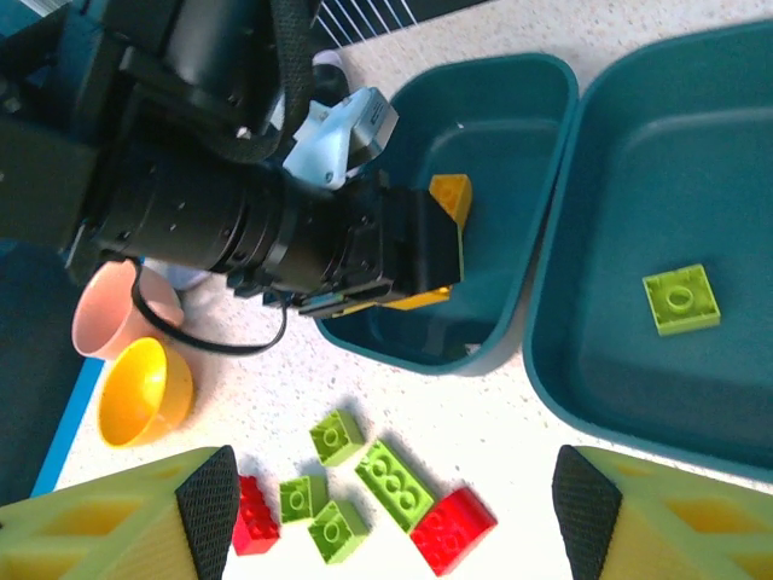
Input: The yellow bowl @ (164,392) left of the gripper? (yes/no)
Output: yes
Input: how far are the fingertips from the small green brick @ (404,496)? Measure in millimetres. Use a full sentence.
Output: Measured from the fingertips, the small green brick @ (404,496) is 264 mm away.
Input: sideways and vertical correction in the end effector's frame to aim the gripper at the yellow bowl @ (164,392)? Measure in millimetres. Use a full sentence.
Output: To line the gripper up with the yellow bowl @ (164,392) in its own frame, it should move 216 mm to the left and 209 mm down.
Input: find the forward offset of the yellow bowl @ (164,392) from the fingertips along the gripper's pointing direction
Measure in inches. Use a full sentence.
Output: For the fingertips to be even with the yellow bowl @ (164,392), the arm must advance 11.5 in.
